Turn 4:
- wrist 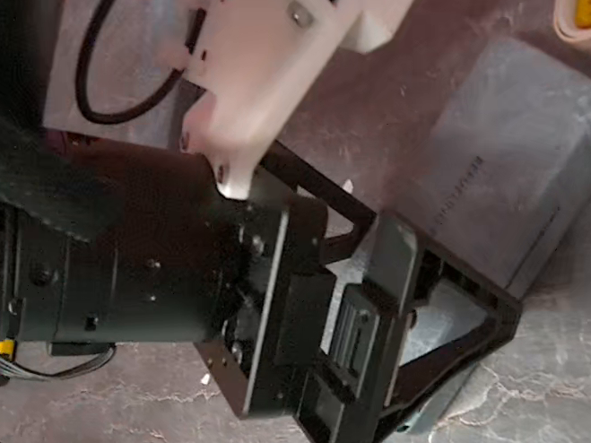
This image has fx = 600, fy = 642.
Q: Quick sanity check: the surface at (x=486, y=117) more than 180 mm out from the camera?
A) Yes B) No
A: A
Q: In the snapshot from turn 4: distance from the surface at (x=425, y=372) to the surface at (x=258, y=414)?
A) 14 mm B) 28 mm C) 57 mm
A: C
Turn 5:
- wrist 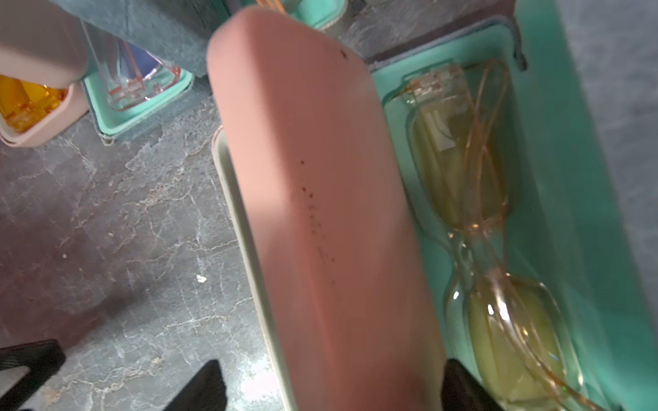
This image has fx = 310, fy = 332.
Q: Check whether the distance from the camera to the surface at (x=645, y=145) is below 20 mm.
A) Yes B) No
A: B
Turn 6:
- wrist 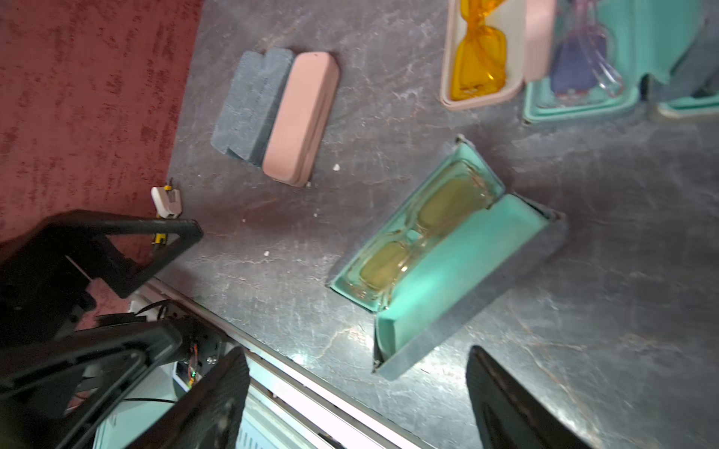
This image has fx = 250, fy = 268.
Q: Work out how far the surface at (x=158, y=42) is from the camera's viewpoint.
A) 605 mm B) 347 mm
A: A
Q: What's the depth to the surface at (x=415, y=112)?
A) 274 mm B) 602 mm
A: A
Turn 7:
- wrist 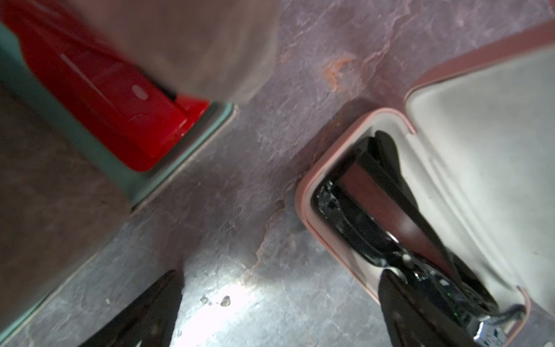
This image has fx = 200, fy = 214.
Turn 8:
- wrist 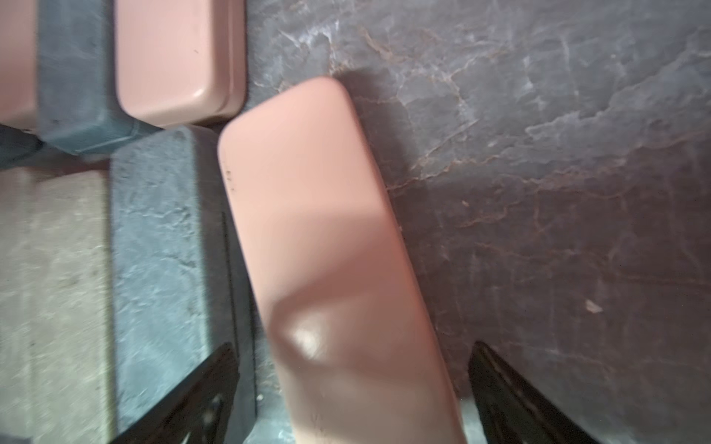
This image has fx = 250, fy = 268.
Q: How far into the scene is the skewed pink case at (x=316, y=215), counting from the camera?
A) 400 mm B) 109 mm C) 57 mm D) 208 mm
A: B
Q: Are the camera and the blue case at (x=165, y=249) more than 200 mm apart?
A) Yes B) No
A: B
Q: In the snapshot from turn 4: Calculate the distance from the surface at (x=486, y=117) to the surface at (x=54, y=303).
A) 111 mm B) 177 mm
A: B
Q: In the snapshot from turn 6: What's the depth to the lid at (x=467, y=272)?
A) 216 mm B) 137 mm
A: A
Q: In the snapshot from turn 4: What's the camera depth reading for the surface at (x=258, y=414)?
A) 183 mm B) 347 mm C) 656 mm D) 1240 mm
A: A
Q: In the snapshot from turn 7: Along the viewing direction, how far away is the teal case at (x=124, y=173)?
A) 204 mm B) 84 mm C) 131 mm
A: B
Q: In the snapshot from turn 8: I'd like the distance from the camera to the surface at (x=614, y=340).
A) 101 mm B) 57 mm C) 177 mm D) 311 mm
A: A
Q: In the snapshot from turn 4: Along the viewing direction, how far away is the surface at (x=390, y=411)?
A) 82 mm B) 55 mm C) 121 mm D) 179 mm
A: D
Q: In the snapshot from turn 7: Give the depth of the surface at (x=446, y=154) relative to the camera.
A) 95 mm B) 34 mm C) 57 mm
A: A
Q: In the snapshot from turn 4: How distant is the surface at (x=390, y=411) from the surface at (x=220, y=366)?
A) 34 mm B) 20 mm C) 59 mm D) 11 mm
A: C
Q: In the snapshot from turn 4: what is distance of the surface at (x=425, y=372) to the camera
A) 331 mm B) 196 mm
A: B
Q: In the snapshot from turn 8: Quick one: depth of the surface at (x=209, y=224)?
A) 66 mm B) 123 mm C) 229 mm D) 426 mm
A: B
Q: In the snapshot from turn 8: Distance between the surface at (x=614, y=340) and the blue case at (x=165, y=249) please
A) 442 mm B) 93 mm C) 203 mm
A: C
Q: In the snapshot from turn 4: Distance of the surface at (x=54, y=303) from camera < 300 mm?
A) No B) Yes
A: B
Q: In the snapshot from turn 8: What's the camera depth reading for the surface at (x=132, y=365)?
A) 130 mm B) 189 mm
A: A
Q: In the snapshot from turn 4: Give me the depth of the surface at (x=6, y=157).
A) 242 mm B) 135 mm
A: B
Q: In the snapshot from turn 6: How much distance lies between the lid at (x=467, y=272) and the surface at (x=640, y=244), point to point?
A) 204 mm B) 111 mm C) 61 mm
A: B
